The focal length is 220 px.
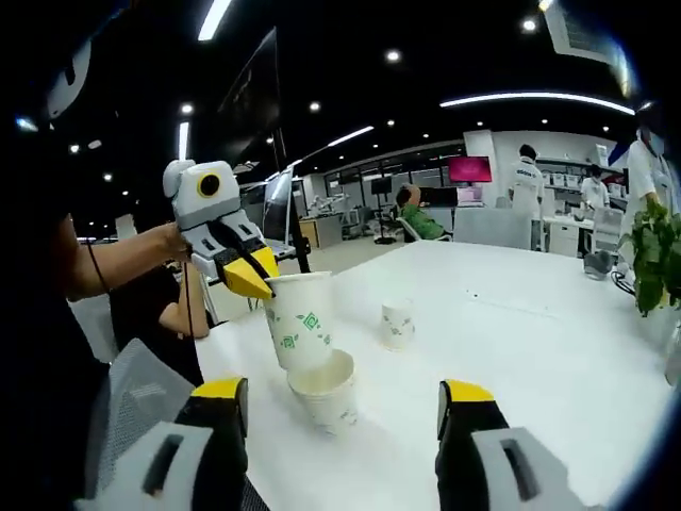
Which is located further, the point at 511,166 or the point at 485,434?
the point at 511,166

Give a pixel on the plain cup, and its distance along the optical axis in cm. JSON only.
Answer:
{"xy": [325, 390], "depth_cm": 20.0}

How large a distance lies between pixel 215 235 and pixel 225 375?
0.295 meters

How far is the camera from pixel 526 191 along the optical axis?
149.6 cm

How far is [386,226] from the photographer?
508.2 centimetres

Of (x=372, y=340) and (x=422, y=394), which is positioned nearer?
(x=422, y=394)

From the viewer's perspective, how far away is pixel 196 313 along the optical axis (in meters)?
0.502

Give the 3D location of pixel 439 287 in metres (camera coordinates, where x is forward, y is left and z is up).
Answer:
(0.598, -0.282, -0.041)

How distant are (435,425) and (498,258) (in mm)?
795

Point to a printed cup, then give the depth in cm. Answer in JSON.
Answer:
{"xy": [300, 332], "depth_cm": 17.8}

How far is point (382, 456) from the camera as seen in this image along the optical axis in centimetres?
19.0

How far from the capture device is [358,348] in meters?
0.408

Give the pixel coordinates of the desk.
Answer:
(532,362)

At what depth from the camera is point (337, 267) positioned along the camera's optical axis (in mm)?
3414

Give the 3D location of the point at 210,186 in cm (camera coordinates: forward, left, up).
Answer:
(19.3, 13.8, 9.1)

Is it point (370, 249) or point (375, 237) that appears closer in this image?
point (370, 249)

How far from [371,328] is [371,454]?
0.950 feet

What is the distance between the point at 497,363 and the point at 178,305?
730 millimetres

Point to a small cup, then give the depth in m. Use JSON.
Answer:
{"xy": [397, 323], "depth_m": 0.370}

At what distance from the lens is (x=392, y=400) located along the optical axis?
273 mm

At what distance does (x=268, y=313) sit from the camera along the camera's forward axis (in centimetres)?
18.4
